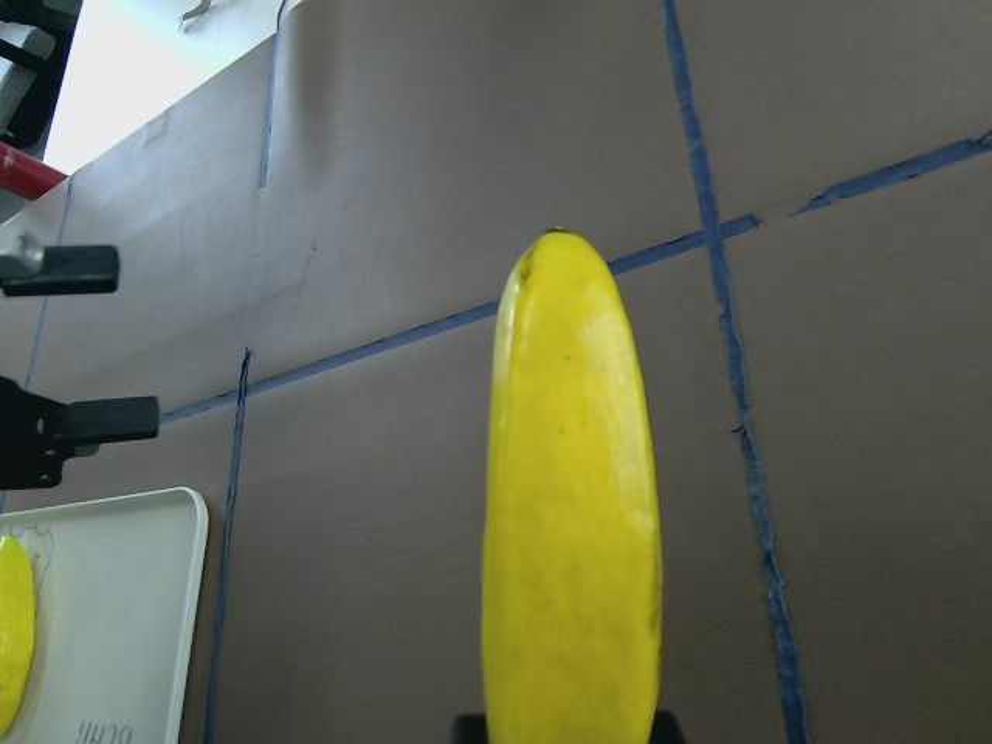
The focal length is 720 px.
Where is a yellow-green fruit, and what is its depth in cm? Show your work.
Position in the image: (574, 530)
Endpoints: (488, 486), (654, 490)
Size in the image = √((654 - 488)² + (490 - 486)²) = 166 px
Real size ≈ 2.8 cm
Depth = focal length × real size / size in the image = 720 × 2.8 / 166 = 12.1 cm
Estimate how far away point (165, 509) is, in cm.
60.9
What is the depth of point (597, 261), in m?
0.14
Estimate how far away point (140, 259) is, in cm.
77.2
